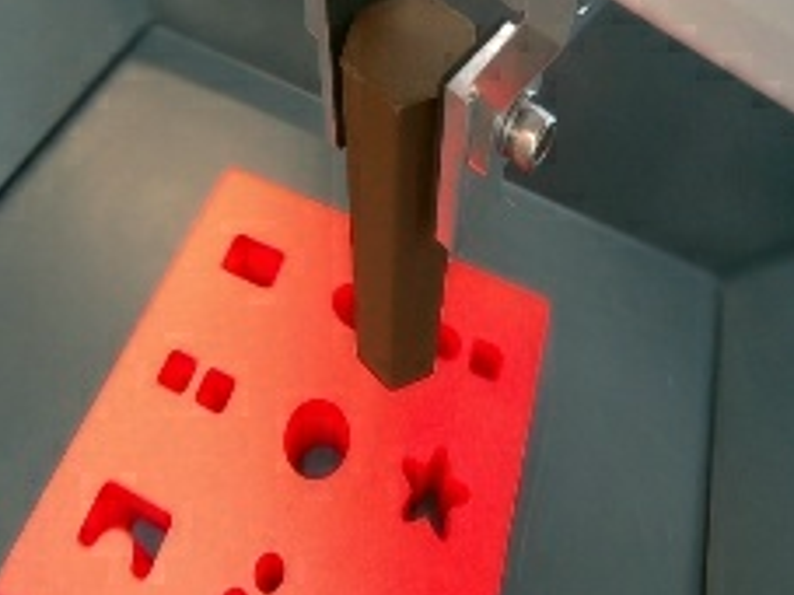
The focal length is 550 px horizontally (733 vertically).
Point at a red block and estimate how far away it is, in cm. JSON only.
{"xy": [239, 516], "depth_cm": 27.7}
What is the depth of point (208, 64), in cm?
50.3
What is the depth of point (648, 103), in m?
0.365
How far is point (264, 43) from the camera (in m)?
0.485
